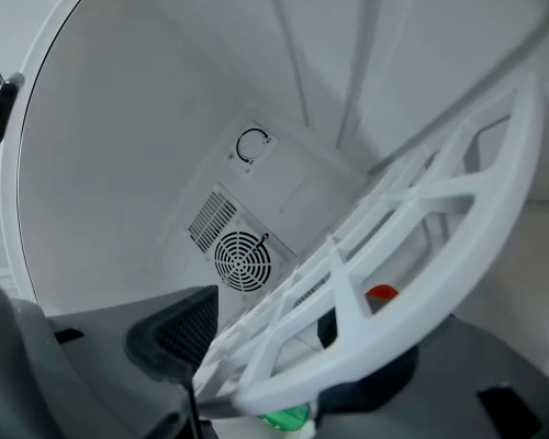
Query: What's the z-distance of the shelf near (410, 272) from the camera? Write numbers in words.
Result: six inches
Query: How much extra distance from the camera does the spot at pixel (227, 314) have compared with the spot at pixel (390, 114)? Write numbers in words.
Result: seven inches
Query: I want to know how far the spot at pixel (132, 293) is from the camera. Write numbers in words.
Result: eight inches
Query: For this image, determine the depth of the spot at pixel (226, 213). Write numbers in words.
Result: nine inches
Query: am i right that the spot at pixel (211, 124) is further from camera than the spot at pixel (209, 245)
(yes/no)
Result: no
